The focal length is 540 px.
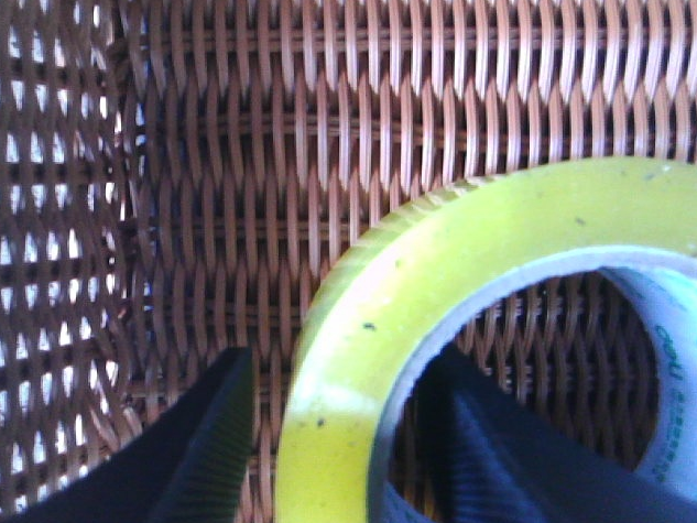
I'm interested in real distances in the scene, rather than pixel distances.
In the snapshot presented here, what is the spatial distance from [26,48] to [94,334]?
0.071m

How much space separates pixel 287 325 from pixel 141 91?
0.072 m

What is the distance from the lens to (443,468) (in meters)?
0.096

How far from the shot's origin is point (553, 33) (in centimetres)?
13.8

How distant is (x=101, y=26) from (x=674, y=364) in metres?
0.169

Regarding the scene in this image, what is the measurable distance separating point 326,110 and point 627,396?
11.2 cm

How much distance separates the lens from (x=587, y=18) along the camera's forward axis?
13.7cm

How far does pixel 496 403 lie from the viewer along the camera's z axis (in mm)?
84

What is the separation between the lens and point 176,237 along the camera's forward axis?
14.5 centimetres

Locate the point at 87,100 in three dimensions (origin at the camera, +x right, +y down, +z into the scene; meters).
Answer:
(-0.067, -0.041, 0.137)

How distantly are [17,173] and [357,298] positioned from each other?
86mm

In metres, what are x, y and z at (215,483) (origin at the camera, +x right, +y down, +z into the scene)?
(-0.021, 0.034, 0.085)

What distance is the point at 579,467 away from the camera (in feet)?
0.224

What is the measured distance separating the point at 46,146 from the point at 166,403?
7.2 centimetres

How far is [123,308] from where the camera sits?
146 mm

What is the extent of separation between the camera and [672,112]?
5.55 inches

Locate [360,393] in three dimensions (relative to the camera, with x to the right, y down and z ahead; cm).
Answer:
(0.2, 2.3, 9.3)

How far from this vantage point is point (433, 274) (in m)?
0.091
